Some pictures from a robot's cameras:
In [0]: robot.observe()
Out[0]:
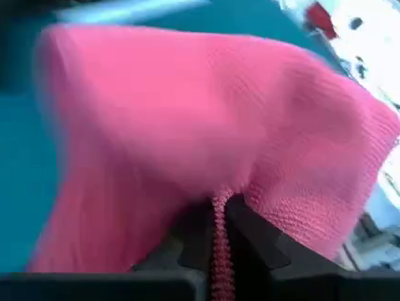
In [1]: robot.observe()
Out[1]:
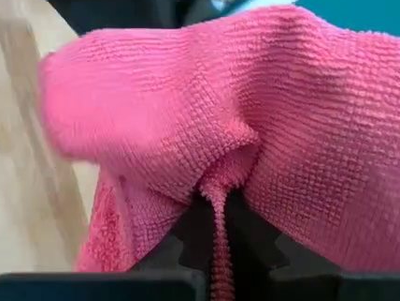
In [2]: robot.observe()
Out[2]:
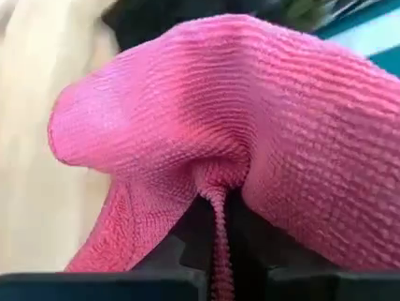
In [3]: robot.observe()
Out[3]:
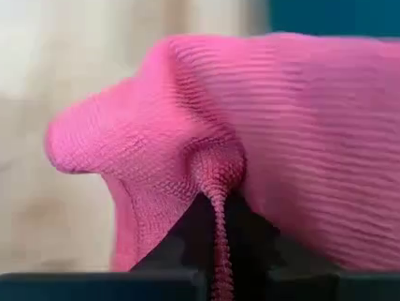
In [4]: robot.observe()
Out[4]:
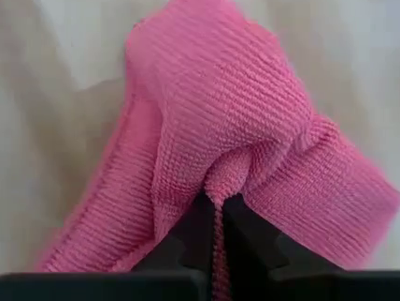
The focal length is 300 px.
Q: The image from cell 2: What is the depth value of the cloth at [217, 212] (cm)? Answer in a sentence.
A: The camera is separated from the cloth at [217, 212] by 8.9cm.
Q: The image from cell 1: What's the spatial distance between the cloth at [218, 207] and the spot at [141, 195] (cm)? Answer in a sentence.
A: The direct distance between the cloth at [218, 207] and the spot at [141, 195] works out to 2.5cm.
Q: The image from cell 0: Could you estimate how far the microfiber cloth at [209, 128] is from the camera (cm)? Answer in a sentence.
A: The microfiber cloth at [209, 128] has a depth from the camera of 9.2cm.
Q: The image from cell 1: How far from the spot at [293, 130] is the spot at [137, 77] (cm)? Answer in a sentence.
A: From the spot at [137, 77] to the spot at [293, 130] it is 5.0cm.
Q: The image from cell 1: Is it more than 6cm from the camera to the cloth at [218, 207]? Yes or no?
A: yes
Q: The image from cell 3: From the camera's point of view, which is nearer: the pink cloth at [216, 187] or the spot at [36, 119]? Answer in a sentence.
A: Of the two, the pink cloth at [216, 187] and the spot at [36, 119], the one nearest the camera is the pink cloth at [216, 187].
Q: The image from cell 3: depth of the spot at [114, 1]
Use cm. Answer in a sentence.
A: From where the picture was taken, the spot at [114, 1] is about 29.3cm away.
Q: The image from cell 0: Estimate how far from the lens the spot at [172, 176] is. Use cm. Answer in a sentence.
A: The scene depth at the spot at [172, 176] is 9.1cm.
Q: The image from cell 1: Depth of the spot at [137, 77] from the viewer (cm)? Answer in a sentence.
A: The distance from the camera to the spot at [137, 77] is 9.5cm.
